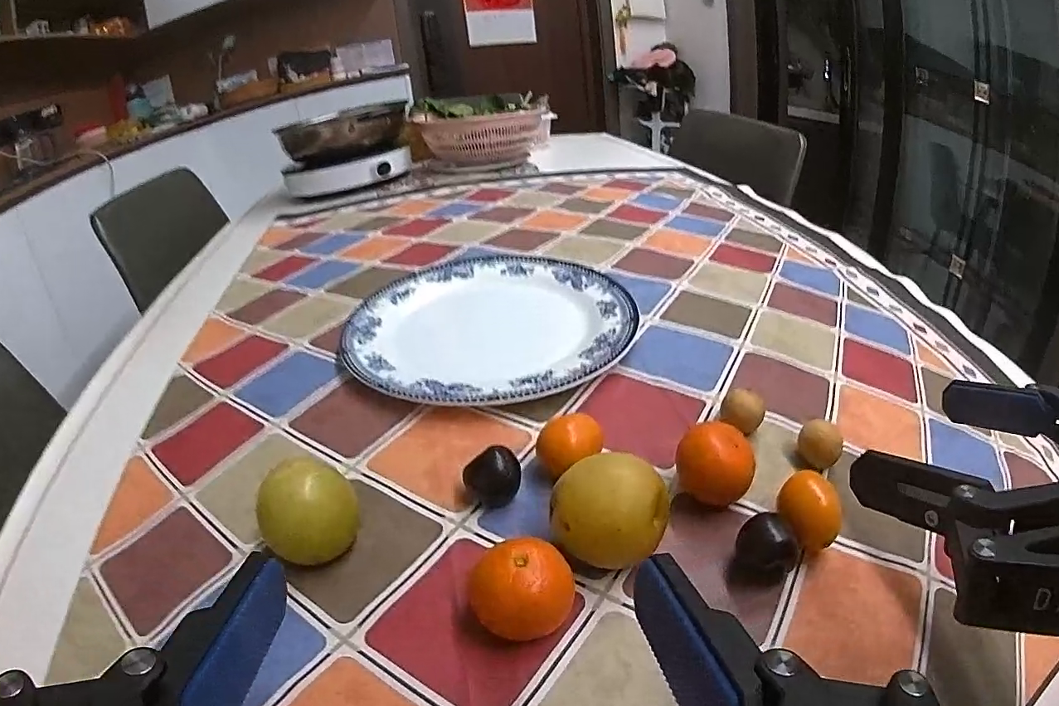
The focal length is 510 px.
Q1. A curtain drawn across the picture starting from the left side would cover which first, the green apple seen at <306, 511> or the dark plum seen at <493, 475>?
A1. The green apple.

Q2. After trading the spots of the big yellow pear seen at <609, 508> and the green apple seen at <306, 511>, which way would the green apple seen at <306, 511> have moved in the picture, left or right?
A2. Right.

